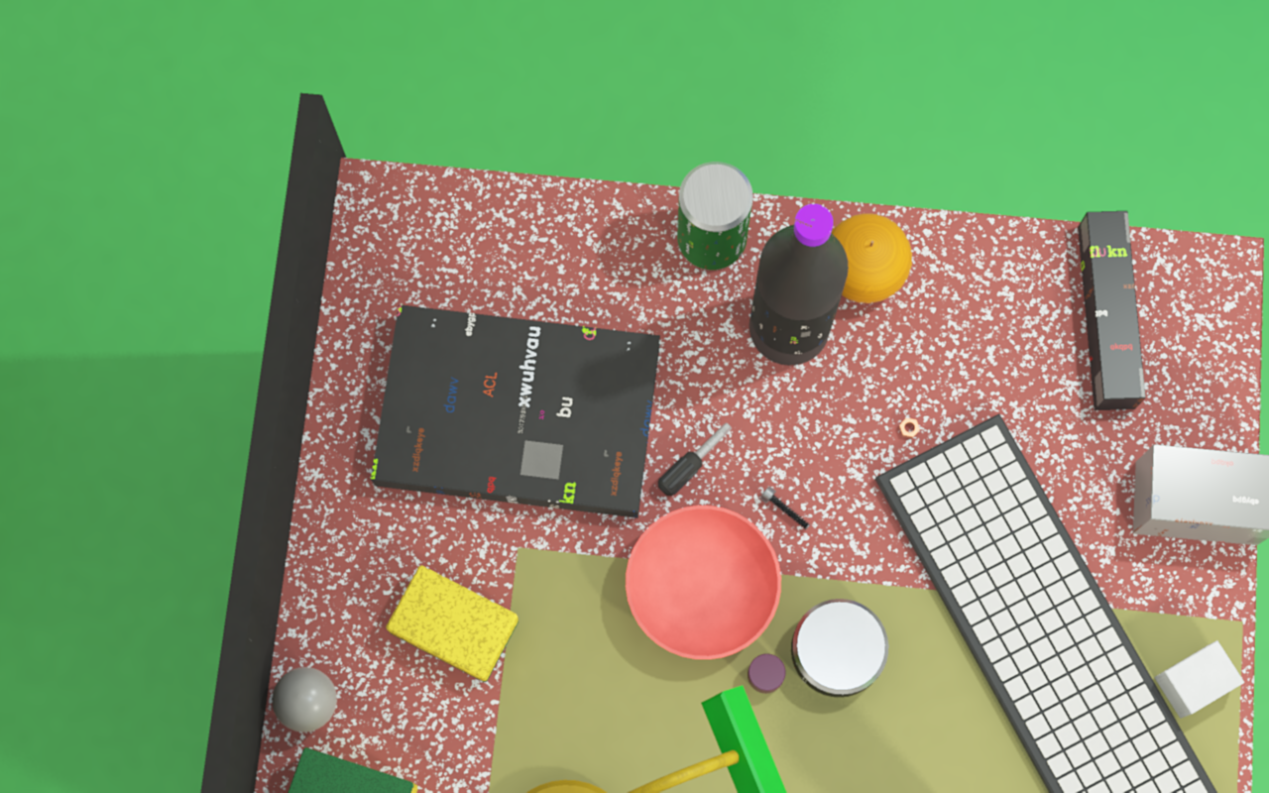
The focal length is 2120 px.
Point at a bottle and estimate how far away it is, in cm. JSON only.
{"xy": [798, 288], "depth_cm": 177.5}
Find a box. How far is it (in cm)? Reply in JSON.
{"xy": [1110, 310], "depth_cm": 194.0}
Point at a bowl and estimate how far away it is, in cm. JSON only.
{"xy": [703, 582], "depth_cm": 192.0}
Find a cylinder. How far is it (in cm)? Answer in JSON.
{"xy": [766, 673], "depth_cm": 187.9}
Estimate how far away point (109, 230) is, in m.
2.78
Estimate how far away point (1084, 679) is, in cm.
188.4
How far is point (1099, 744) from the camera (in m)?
1.87
